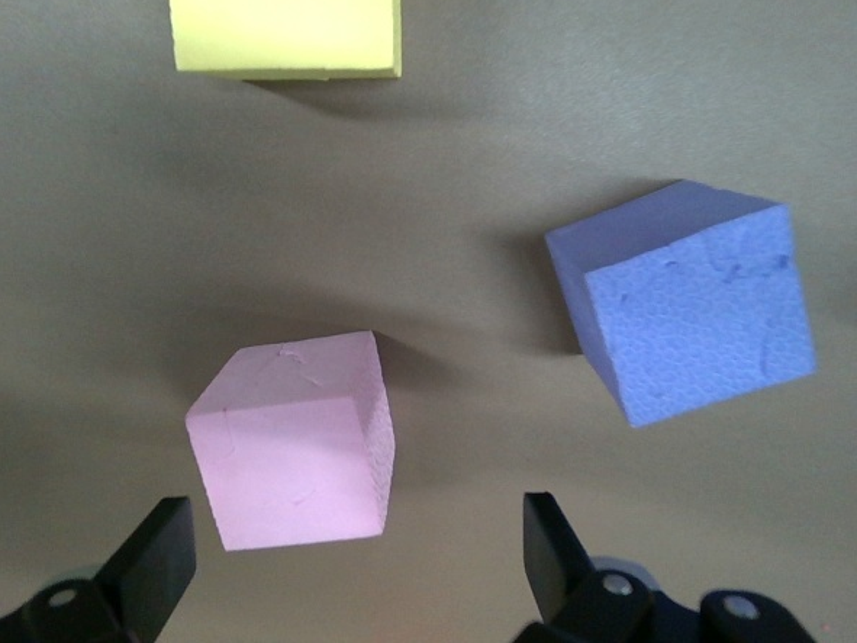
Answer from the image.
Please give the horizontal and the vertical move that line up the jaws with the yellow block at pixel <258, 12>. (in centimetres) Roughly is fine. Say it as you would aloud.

Left three centimetres; up fourteen centimetres.

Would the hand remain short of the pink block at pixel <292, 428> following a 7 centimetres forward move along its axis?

No.

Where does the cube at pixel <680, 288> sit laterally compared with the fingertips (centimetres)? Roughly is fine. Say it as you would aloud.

Right ten centimetres.

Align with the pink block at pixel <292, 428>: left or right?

Left.

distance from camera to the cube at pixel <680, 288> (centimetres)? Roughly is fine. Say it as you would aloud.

Seventeen centimetres.

